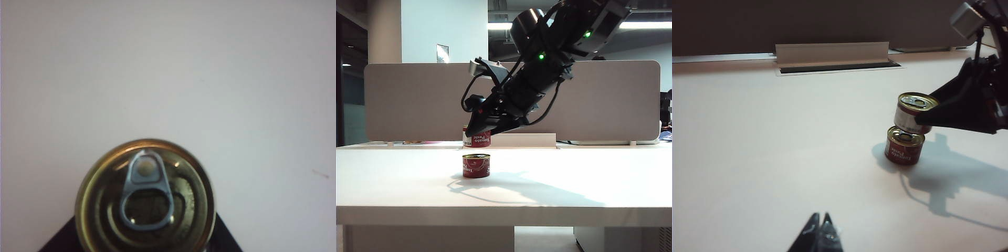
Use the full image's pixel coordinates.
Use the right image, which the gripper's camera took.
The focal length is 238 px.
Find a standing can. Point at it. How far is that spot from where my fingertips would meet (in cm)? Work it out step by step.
Where the fingertips would meet: at (821, 222), depth ≈ 9.5 cm
Standing can: at (903, 149), depth ≈ 33.3 cm
Forward = object depth - fingertip depth = 33.3 - 9.5 = 23.8 cm
Right of the fingertips ≈ 9.1 cm
Down from the fingertips ≈ -0.6 cm
Total distance = √(forward² + right² + down²) = √(23.8² + 9.1² + (-0.6)²) = 25.5 cm
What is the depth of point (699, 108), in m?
0.46
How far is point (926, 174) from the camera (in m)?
0.33
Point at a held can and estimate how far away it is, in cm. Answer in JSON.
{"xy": [912, 112], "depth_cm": 30.6}
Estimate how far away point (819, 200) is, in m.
0.29
